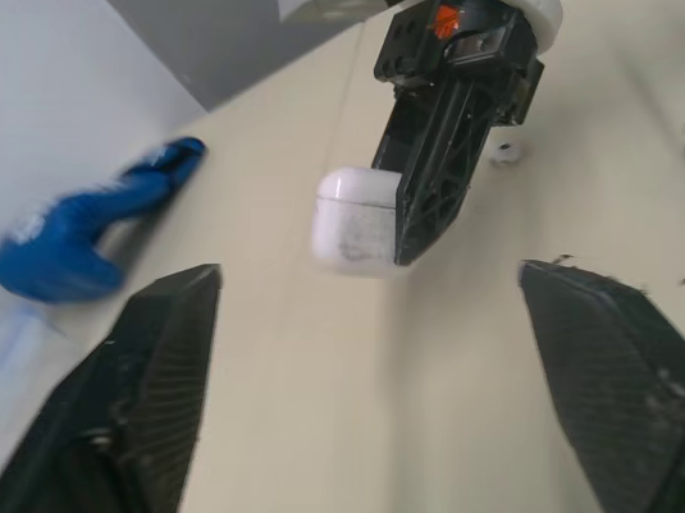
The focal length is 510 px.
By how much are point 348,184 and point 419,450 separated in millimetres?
117

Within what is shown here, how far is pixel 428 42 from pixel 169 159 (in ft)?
1.77

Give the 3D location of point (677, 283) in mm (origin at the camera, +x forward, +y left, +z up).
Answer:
(195, -133, -11)

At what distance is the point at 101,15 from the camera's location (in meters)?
0.80

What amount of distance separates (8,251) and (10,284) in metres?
0.04

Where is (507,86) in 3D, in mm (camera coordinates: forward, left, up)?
(186, -63, 65)

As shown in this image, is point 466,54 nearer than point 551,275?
No

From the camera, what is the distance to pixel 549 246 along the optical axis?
23.5cm

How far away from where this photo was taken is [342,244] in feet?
0.61

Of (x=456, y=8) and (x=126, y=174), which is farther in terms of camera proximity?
(x=126, y=174)

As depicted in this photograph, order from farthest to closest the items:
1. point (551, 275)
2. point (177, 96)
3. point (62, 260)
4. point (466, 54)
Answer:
1. point (177, 96)
2. point (62, 260)
3. point (466, 54)
4. point (551, 275)

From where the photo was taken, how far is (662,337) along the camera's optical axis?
0.07 m

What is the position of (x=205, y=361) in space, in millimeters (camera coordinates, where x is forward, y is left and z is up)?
(85, 24, -18)

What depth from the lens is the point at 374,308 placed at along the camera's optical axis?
284mm

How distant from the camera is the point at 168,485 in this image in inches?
2.64

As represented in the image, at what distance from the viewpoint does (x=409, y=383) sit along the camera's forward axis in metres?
0.24

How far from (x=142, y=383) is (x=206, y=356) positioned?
0.081 ft

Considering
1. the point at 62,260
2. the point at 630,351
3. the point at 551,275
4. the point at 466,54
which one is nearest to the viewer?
the point at 630,351

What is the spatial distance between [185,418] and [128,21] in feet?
3.07

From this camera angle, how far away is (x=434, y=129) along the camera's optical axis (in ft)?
0.61

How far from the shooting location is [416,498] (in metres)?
0.20

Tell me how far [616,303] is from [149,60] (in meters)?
0.94

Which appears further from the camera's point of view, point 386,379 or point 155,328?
point 386,379
